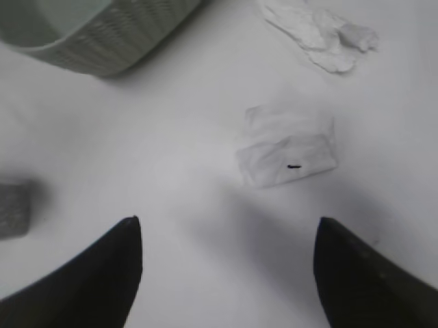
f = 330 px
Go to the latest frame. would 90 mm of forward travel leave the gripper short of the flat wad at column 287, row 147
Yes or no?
yes

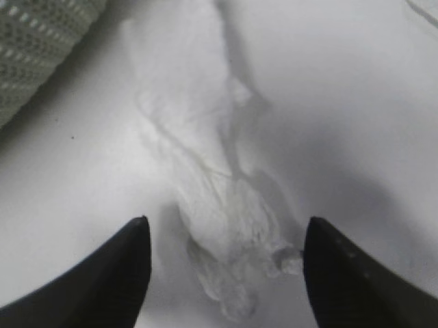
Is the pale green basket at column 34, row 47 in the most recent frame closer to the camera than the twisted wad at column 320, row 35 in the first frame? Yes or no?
yes

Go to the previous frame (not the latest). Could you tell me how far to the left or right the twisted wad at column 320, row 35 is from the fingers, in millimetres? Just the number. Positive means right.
68

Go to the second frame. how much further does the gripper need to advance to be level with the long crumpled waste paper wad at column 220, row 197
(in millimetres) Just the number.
18

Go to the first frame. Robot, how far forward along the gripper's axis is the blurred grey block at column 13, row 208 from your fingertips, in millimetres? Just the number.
100

